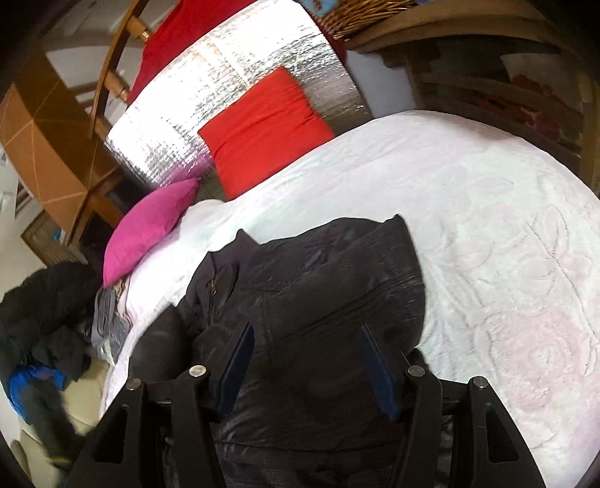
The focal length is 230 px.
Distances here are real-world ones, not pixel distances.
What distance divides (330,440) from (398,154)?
0.407m

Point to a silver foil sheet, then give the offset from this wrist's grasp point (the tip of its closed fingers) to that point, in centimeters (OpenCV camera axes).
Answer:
(224, 75), offset (-29.4, -73.7, 47.6)

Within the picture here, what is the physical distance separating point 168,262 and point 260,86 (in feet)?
2.185

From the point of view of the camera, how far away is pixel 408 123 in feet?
1.345

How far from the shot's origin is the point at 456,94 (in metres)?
0.498

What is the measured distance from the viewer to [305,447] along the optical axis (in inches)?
4.41

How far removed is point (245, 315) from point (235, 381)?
17.9 centimetres

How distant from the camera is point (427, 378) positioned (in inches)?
2.51

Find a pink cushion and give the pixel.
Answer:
(149, 229)

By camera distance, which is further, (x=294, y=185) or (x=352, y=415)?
(x=294, y=185)

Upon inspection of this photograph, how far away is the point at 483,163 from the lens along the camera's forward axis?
0.227m

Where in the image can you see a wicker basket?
(359, 14)

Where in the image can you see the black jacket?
[311, 277]

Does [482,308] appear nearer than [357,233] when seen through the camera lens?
Yes

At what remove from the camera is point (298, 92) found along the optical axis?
0.619 m

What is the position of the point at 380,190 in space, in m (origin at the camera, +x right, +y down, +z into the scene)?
(0.110, -0.106, 0.306)

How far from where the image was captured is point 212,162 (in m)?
0.858

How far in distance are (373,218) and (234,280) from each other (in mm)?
215

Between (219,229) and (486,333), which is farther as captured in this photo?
(219,229)

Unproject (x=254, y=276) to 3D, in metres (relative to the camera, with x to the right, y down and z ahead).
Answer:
(-0.065, 0.017, 0.302)

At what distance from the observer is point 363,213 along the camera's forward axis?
0.294 meters

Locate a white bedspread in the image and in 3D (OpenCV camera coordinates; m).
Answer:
(487, 225), at (0.192, -0.040, 0.180)

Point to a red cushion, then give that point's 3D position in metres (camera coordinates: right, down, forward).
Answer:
(262, 131), at (-0.132, -0.424, 0.644)
